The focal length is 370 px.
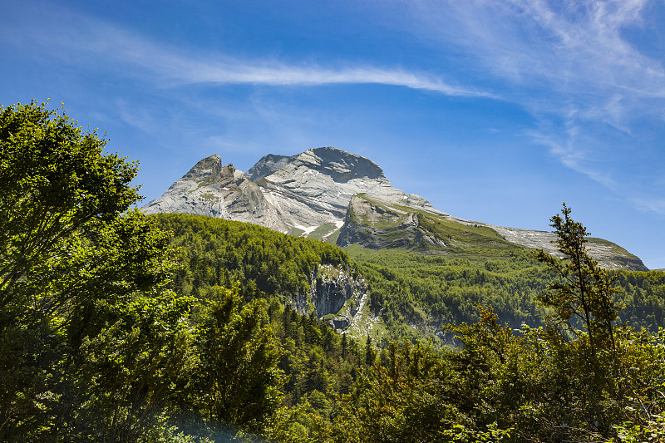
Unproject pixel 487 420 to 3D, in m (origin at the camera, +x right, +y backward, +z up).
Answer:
(6.30, -15.12, -8.07)

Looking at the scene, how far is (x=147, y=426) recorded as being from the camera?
16.2 meters

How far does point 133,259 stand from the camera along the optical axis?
61.0 feet

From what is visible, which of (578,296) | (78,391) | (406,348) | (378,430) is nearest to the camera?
(578,296)

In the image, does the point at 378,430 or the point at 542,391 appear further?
the point at 378,430

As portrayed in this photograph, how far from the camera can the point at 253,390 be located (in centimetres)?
1725

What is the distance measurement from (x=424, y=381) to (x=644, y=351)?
39.1ft

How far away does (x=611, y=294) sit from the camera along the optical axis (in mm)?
12805

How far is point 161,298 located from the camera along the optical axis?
19594 mm

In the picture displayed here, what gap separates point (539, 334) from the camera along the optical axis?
51.3 ft

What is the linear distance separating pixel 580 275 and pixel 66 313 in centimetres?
2551

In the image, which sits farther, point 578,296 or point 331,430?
point 331,430

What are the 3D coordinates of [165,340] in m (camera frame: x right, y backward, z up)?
(-7.41, -16.47, -5.26)

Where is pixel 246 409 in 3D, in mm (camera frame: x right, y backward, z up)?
(-3901, -16875, -8519)

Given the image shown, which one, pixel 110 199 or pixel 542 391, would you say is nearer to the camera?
pixel 542 391

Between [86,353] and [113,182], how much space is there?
786 cm

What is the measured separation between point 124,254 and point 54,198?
4115 millimetres

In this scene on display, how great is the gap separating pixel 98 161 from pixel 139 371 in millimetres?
9570

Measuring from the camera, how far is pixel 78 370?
50.7 ft

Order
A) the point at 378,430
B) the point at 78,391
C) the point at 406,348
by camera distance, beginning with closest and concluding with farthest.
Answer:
the point at 78,391
the point at 378,430
the point at 406,348

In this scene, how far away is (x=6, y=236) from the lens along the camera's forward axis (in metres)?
15.8

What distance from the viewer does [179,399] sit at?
16.9 meters

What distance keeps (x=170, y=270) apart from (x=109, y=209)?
436 centimetres
